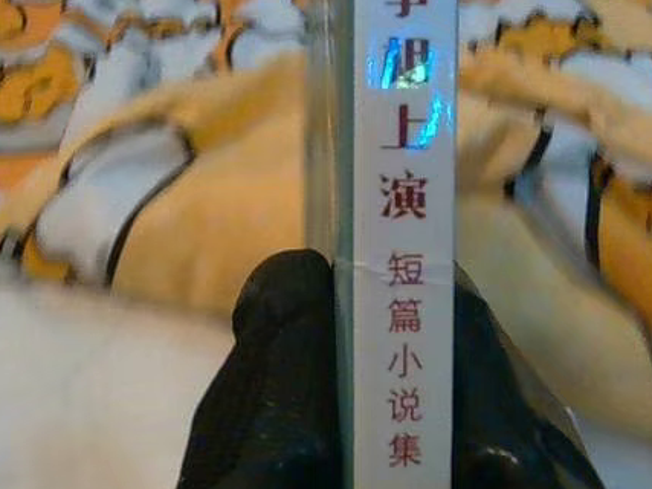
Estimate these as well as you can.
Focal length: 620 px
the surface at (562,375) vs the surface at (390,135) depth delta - 22.4 cm
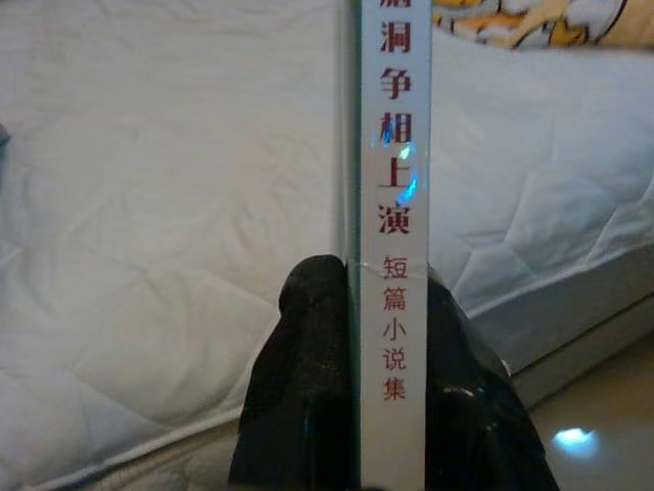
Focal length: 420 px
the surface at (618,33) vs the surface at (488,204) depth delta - 14.7 cm
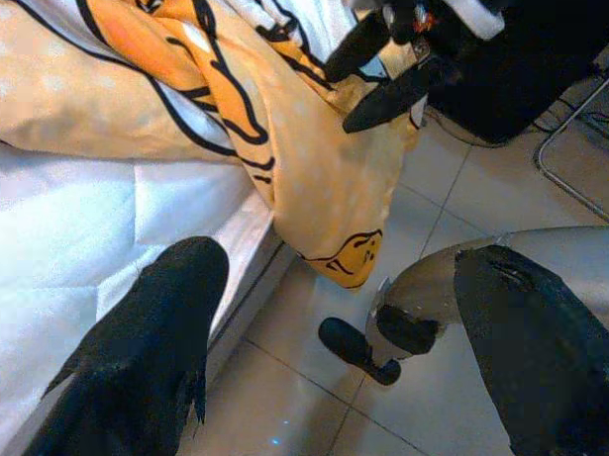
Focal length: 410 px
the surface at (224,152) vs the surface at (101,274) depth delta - 4.4 cm
